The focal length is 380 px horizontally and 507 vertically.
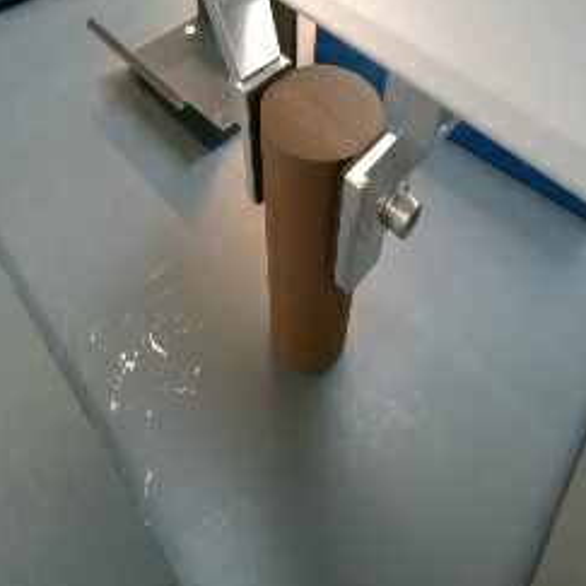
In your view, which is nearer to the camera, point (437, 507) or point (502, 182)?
point (437, 507)

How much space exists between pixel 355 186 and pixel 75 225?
0.202 meters

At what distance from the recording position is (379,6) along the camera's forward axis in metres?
0.077

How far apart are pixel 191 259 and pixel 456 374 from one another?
0.155 m

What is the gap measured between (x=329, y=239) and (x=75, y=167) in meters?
0.214

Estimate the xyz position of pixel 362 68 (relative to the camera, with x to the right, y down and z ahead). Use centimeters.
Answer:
(5.6, -13.4, 29.8)

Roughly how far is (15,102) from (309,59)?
0.240 m

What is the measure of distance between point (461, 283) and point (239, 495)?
0.490ft

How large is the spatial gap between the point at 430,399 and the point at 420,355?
18 mm

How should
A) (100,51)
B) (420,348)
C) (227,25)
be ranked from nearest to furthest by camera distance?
(227,25) < (420,348) < (100,51)

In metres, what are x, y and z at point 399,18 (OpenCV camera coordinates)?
(0.021, -0.041, 0.075)

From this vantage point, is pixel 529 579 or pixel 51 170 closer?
pixel 529 579

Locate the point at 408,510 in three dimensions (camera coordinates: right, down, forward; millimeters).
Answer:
(50, 70, 162)

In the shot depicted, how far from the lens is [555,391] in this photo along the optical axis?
186 mm

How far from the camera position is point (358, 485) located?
166mm

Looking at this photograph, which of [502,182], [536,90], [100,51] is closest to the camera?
[536,90]

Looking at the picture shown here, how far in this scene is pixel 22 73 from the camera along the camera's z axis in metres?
0.315

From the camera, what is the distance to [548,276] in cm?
21.9

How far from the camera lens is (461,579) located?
0.492 ft

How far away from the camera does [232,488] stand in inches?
6.53

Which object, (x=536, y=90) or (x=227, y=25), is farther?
(x=227, y=25)

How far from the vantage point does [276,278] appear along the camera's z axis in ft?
0.518

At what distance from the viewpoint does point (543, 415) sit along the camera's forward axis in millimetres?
181
